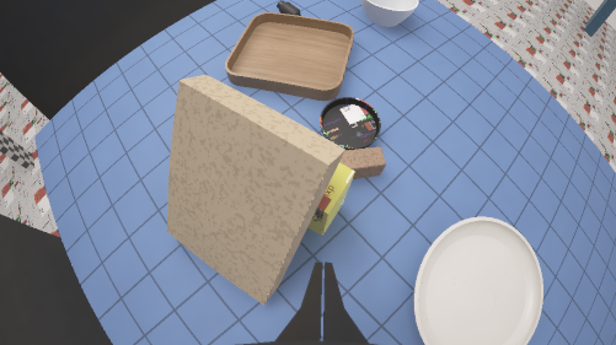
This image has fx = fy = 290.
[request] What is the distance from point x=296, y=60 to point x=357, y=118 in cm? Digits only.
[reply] 12
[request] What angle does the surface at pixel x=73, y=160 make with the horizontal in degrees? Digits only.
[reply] 0
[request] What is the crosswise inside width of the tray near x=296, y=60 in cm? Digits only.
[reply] 13
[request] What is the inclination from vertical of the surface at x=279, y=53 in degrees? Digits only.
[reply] 90
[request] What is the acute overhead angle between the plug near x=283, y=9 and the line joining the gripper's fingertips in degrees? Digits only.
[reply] 49
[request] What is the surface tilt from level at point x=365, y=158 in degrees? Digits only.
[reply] 0
